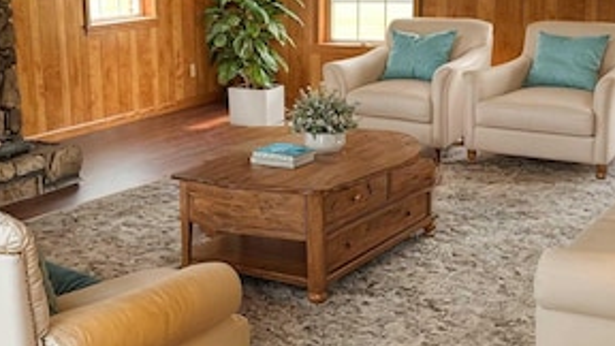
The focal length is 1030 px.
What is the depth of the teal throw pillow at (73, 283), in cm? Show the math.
Edge pixels: (43, 279), (100, 279)
Physical span ≈ 16.6 cm
Span in the image = 100 - 43 = 57 px
Depth = focal length · physical span / span in the image = 1030 · 16.6 / 57 = 300.0 cm
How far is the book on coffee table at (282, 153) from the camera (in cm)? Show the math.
Edge pixels: (251, 153), (315, 156)
Physical span ≈ 28.8 cm
Span in the image = √((315 - 251)² + (156 - 153)²) = 64 px
Depth = focal length · physical span / span in the image = 1030 · 28.8 / 64 = 463.5 cm
